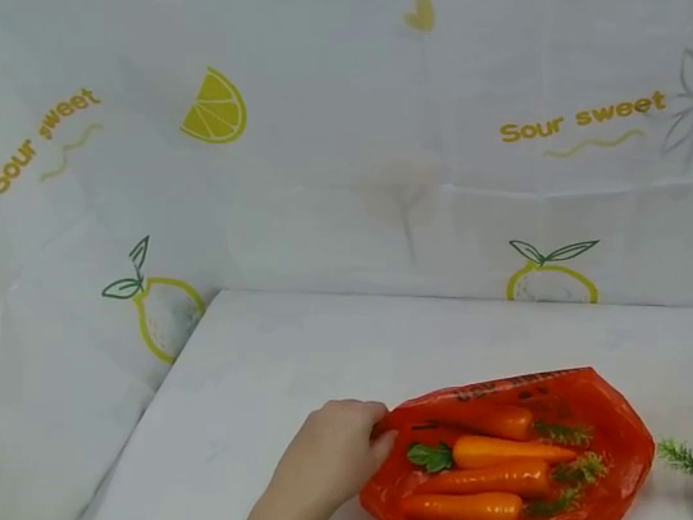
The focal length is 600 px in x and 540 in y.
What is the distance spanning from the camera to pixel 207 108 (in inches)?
27.25

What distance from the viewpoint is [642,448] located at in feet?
1.85

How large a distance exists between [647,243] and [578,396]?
242 millimetres

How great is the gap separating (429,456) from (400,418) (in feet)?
0.26

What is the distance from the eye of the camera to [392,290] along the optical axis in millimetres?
904

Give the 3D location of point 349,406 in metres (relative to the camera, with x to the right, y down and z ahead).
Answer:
(0.005, 0.158, 0.591)

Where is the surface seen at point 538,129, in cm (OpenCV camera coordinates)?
(20.1, -15.3, 60.3)

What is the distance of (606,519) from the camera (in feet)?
1.83

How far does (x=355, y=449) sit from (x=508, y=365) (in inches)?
12.17

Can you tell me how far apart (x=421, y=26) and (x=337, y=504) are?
49.0cm

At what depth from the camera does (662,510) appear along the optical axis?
59.3 centimetres

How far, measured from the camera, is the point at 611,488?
56.6cm

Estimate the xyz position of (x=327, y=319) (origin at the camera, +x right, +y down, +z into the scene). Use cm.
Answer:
(-2.5, 9.7, 90.4)

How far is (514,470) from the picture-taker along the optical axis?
24.90 inches

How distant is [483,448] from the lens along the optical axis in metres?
0.66

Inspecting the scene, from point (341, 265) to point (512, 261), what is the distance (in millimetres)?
251

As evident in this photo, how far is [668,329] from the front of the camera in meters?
0.78

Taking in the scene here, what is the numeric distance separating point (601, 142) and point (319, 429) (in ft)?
1.40
